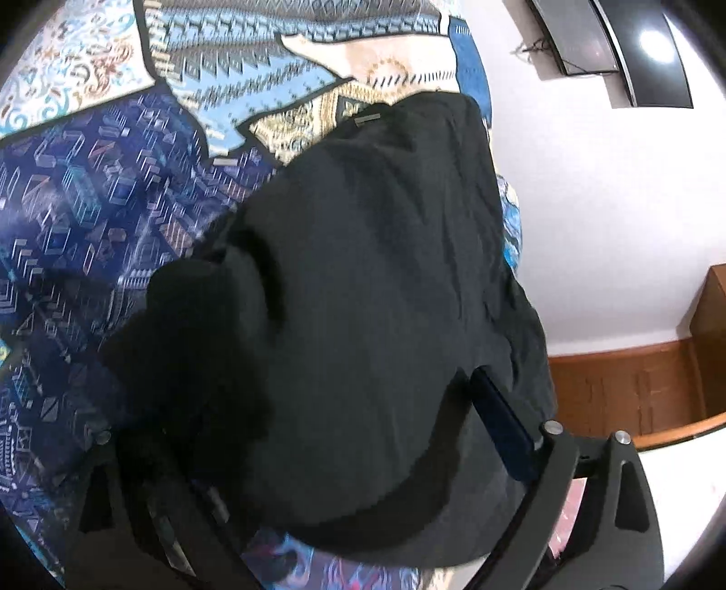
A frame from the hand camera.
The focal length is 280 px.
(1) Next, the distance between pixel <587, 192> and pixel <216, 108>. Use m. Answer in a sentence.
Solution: A straight line from pixel <587, 192> to pixel <216, 108> would be 1.46 metres long.
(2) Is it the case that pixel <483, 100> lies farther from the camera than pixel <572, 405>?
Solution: no
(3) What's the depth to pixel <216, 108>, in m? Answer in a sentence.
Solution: Measured from the camera, pixel <216, 108> is 0.11 metres away.
